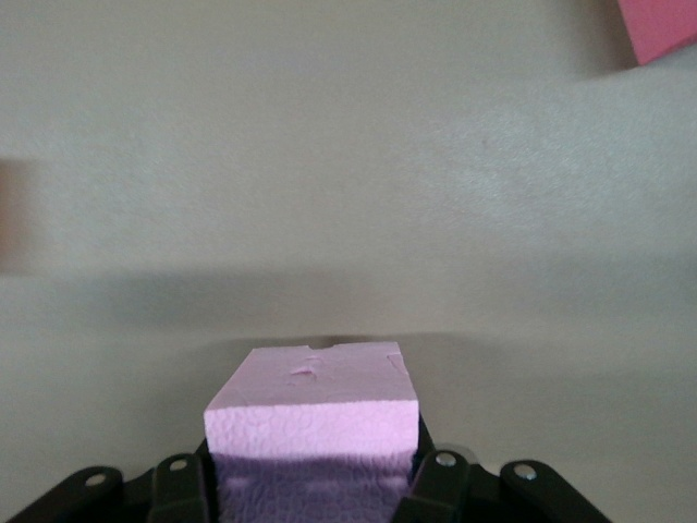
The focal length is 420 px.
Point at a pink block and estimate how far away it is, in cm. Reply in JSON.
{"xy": [313, 429], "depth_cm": 11.3}
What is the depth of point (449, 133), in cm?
20.8
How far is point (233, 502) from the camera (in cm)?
11.5
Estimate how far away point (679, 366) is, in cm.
21.1
